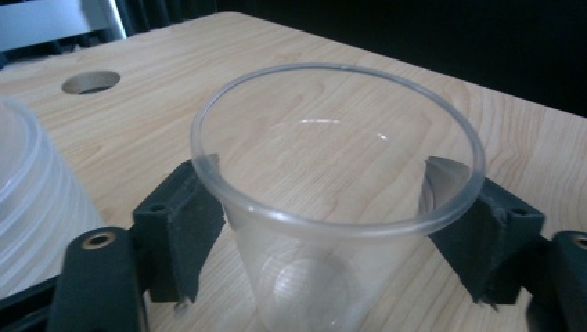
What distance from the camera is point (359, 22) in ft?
3.765

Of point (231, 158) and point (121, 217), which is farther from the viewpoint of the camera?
point (121, 217)

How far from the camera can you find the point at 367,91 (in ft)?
0.382

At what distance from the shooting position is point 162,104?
0.257 m

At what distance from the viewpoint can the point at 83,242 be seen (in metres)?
0.065

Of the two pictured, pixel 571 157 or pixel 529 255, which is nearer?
pixel 529 255

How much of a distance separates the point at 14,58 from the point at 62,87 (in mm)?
1881

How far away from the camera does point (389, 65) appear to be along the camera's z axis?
33.1 cm

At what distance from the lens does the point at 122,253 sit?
6.2 centimetres

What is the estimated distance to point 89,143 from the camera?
8.48 inches

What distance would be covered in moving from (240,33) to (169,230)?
374 mm

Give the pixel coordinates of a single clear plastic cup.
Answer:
(332,228)

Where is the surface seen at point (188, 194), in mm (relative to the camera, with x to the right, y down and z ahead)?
(-26, 7, 75)

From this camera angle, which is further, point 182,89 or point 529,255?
point 182,89

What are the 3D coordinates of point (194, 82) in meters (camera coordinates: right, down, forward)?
(-0.095, -0.081, 0.289)

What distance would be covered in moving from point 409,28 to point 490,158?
0.970 meters

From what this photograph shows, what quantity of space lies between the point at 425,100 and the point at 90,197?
7.33 inches

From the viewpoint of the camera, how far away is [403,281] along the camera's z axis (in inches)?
5.66
